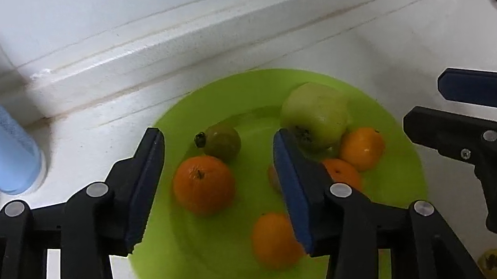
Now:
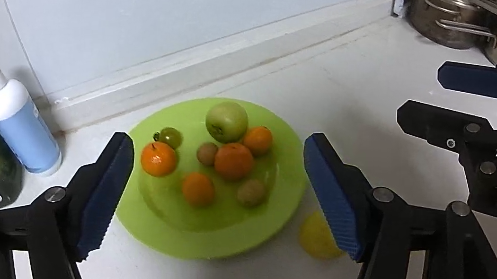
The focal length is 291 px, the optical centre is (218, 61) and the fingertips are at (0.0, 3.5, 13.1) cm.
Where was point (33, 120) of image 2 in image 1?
out of view
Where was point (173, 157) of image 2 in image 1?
[227, 178]
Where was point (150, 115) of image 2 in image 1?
[184, 98]
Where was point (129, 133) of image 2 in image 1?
[160, 127]
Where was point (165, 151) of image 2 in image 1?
[213, 168]
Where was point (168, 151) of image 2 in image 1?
[218, 167]
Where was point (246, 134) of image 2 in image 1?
[346, 140]
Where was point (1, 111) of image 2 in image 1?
out of view
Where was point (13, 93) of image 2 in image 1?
out of view
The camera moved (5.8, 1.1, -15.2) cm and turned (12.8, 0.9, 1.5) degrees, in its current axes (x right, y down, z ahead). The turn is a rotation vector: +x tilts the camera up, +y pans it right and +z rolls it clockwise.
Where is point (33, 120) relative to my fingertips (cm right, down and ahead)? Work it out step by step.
Match in image 1: out of view, so can't triangulate
Depth by eye: about 28.4 cm
Right of the camera: about -21.5 cm
Down from the camera: about 6.8 cm
From the fingertips = (right, down, depth) - fingertips = (-21.5, 6.8, 28.4) - (0.0, 3.5, 13.1) = (-21.5, 3.3, 15.3) cm
Between the fingers? no
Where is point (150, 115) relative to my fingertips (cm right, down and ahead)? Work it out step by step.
Match in image 1: (184, 98)
Lens distortion: small
Without the rotation = (184, 98) rotated by (-12.8, -0.9, -1.5) degrees = (179, 168)
Disparity in y = 168 - 115 = 53 px
Pixels from centre = 168 - 61 = 107 px
Depth = (focal length * move down - pixels from centre * move ahead) / disparity = (291 * 1.1 - 107 * (-15.2)) / 53 = (320.1 - (-1626.4)) / 53 = 1946.5 / 53 = 36.7 cm
Right of the camera: about -8.8 cm
Down from the camera: about 7.0 cm
From the fingertips = (right, down, depth) - fingertips = (-8.8, 7.0, 36.7) - (0.0, 3.5, 13.1) = (-8.8, 3.5, 23.6) cm
Between the fingers? no
